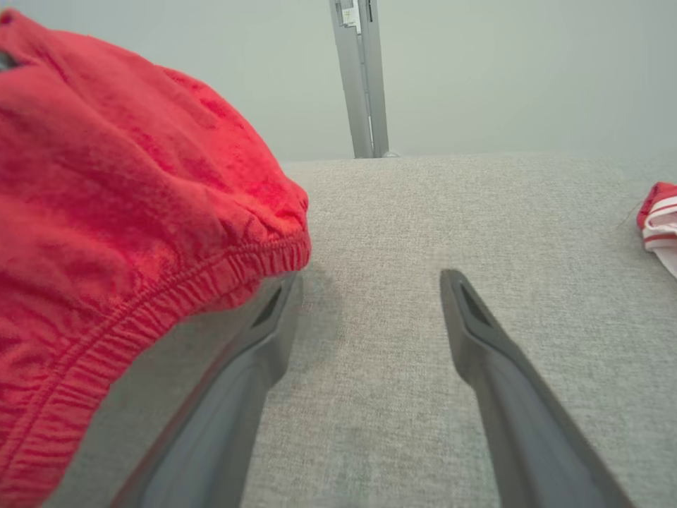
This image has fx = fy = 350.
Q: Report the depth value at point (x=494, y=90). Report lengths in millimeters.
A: 546 millimeters.
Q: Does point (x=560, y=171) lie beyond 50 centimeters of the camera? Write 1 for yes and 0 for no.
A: 0
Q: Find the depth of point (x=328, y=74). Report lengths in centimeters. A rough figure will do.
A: 58 centimeters from the camera.
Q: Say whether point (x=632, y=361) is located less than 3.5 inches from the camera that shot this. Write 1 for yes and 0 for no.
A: 0
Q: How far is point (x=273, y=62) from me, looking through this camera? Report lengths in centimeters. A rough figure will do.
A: Looks like 59 centimeters.
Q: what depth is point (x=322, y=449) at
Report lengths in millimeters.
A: The camera is 146 millimeters from point (x=322, y=449).
